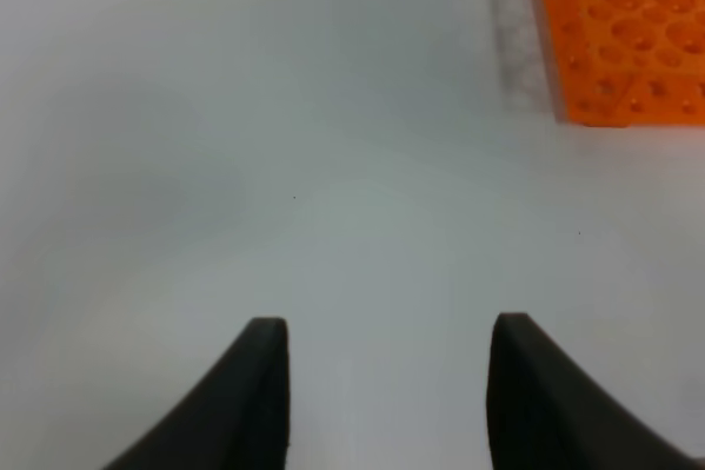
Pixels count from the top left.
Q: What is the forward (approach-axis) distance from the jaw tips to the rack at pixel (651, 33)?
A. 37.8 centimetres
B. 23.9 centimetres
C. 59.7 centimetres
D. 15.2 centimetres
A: A.
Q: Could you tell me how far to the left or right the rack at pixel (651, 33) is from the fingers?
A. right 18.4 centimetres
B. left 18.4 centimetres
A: A.
